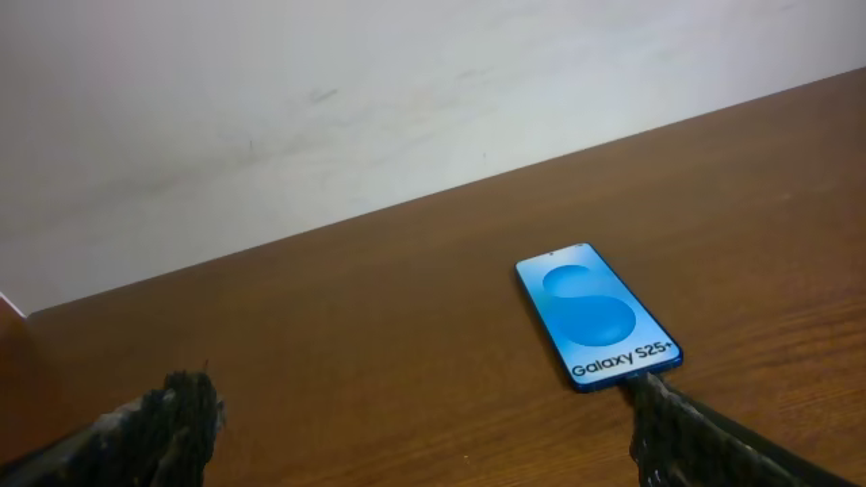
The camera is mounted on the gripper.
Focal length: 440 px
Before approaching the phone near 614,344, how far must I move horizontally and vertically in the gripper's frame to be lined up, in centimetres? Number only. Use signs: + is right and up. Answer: +12.7, -12.5
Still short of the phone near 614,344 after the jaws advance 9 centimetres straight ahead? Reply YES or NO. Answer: YES
